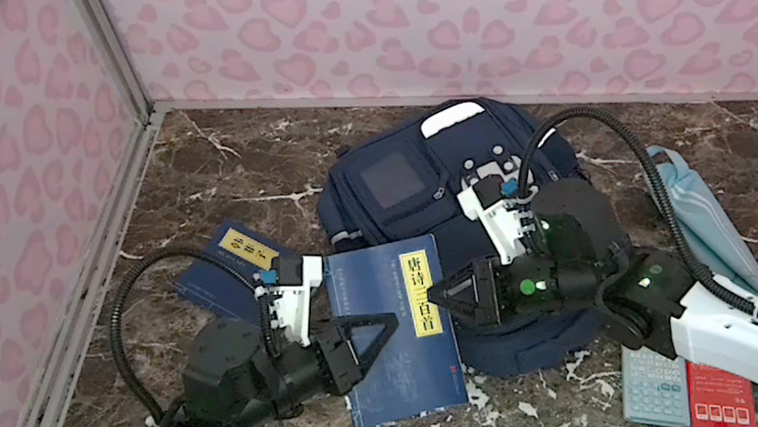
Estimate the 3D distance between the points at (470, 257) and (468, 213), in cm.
4.6
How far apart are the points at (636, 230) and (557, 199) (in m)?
0.475
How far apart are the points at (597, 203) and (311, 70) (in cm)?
73.8
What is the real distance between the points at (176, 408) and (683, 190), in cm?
77.8
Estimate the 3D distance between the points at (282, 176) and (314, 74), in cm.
20.4
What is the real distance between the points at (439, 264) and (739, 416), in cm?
44.1
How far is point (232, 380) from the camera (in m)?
0.601
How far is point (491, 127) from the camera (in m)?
1.112
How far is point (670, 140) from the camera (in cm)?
117.9
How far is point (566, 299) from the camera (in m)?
0.661
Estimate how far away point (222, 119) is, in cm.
121.9
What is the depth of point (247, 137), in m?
1.192
